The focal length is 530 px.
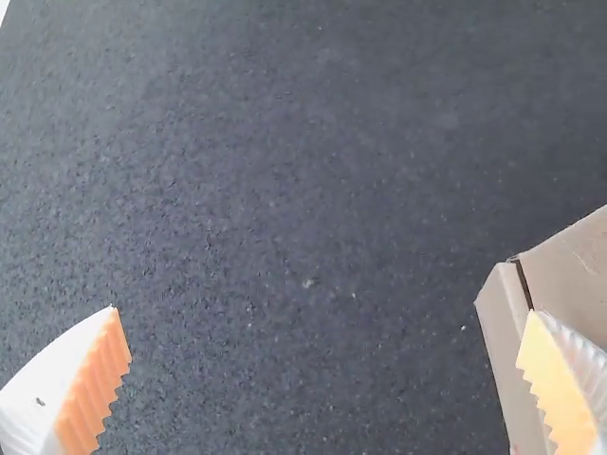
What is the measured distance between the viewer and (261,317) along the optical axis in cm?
25.9

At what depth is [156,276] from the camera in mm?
276

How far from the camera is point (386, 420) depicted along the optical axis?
23.4 cm

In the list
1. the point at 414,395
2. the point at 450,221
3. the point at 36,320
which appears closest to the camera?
the point at 414,395

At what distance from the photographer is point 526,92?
0.888 feet

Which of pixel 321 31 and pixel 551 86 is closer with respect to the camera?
pixel 551 86

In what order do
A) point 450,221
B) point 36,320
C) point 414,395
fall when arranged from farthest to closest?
point 36,320, point 450,221, point 414,395

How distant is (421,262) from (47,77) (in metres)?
0.322

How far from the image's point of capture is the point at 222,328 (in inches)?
10.28

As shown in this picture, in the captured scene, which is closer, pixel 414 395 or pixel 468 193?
pixel 414 395

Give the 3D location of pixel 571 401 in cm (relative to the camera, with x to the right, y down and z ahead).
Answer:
(5.2, 3.5, 9.4)

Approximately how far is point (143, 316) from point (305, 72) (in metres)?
0.169

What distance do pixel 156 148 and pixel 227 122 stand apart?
4.8 cm

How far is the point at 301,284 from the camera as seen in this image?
26.1 cm

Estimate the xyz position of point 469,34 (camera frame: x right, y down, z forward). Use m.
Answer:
(0.088, -0.124, 0.288)

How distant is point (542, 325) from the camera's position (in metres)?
0.116

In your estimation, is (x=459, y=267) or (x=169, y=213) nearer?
(x=459, y=267)

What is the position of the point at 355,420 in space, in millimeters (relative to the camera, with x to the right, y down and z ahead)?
(13, 87, 237)

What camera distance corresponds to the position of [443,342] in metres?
0.240

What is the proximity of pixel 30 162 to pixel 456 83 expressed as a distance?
29.6cm

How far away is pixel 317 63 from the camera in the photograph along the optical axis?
30.0 centimetres

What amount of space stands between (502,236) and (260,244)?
0.124m

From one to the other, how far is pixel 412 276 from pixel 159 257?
5.41 inches
